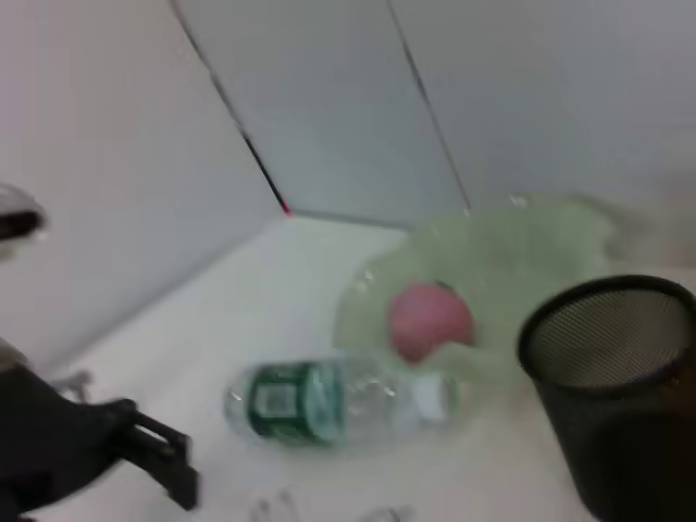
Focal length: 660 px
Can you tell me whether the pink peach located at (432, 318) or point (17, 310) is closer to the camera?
The pink peach located at (432, 318).

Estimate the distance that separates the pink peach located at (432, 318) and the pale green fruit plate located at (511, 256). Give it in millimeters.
Roughly 129 mm.

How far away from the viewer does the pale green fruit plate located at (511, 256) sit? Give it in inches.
Roughly 22.4 in.

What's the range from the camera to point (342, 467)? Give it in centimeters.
Roughly 46.0 cm.

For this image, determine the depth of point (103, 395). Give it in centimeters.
Roughly 71.0 cm.

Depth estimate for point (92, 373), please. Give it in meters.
Roughly 0.772 m.

